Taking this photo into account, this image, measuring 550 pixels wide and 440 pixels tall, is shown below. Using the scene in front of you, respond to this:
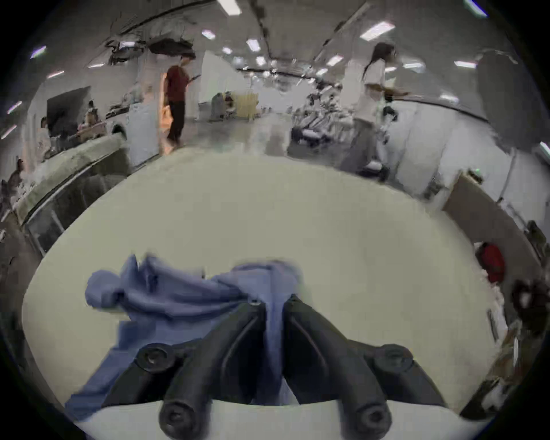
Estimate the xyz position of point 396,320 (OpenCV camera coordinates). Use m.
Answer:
(0.237, 0.197, 0.219)

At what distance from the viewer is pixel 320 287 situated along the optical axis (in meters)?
0.276

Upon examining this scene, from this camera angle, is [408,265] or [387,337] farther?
[408,265]

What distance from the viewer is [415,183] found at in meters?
2.222

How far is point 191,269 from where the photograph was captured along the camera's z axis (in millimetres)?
261

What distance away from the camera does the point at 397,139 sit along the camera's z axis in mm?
2650

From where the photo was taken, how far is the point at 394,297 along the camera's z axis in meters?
0.264

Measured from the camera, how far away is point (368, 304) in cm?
25.1

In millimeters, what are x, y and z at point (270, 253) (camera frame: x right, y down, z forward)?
(-10, 66, 327)

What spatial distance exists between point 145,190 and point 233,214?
361 mm

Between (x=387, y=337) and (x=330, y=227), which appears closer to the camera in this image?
(x=387, y=337)

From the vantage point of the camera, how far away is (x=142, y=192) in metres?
0.431

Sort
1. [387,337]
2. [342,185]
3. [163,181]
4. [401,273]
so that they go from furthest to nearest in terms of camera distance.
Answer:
[342,185]
[163,181]
[401,273]
[387,337]

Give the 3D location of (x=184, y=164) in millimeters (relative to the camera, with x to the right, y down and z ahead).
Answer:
(-413, -255, 644)

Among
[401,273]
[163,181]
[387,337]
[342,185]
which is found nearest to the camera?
[387,337]

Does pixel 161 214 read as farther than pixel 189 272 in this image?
Yes

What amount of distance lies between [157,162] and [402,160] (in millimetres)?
3861

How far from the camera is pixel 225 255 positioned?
0.303 metres

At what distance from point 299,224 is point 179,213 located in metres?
0.313

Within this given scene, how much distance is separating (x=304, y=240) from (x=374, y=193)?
585 mm

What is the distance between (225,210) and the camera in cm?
41.7

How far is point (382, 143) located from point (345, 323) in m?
2.708

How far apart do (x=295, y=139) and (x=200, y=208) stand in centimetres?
345.4
